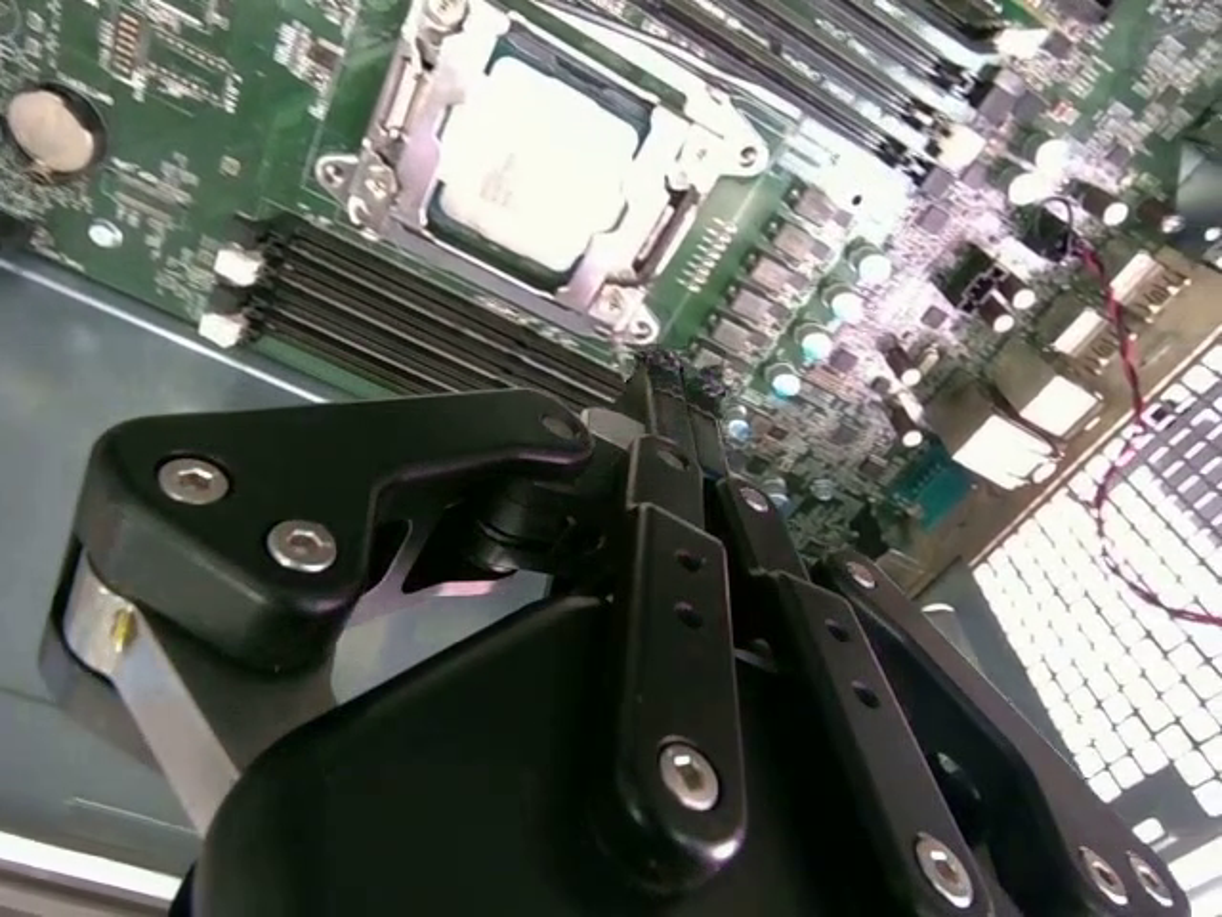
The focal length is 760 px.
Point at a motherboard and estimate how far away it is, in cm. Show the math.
Location: (833, 201)
Opposite edges: (88, 277), (1184, 277)
Size in pixels = 1184 - 88 = 1096 px
True size: about 30.3 cm
Distance = focal length * true size / size in pixels = 760 * 30.3 / 1096 = 21.0 cm
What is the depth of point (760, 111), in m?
0.189
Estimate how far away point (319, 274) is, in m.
0.213
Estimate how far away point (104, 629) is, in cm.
7.2
